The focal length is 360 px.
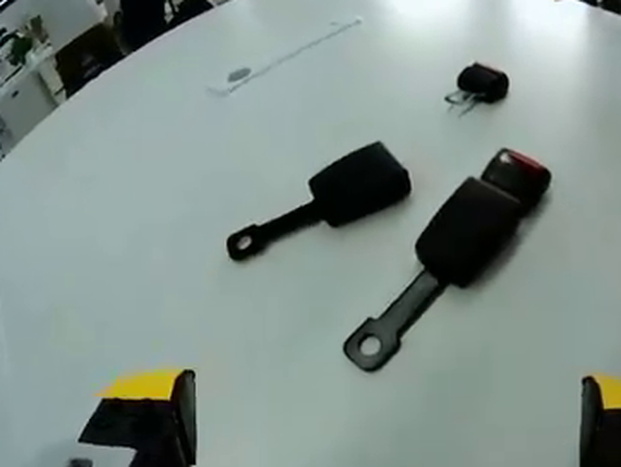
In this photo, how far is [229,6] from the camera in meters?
0.807

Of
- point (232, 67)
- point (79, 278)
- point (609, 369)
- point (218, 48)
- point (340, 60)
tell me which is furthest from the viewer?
point (218, 48)

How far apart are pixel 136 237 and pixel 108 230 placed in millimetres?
49

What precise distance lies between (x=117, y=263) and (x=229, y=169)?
0.487 feet

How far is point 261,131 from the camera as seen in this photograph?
0.389 m

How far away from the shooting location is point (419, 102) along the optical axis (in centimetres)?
36.1

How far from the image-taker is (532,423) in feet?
0.530

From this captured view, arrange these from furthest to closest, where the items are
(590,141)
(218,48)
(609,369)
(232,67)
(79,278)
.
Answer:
1. (218,48)
2. (232,67)
3. (79,278)
4. (590,141)
5. (609,369)

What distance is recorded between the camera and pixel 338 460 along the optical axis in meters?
0.182

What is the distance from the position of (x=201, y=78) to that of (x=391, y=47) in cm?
30.1

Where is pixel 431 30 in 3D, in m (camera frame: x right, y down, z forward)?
(0.177, -0.316, 0.475)

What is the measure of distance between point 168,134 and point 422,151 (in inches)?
12.59

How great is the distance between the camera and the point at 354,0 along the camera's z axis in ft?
2.061

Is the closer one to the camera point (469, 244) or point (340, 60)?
point (469, 244)

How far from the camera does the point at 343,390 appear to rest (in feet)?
0.681

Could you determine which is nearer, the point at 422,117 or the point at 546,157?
the point at 546,157

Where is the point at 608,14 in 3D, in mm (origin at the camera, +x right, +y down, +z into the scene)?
(596, -453, 455)

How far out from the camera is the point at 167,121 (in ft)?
1.520

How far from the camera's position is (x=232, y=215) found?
0.319 m

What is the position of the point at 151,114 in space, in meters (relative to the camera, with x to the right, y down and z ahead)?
(-0.247, -0.170, 0.492)

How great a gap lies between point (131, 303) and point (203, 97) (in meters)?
0.315

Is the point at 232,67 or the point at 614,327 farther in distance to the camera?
the point at 232,67

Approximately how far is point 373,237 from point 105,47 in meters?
2.687
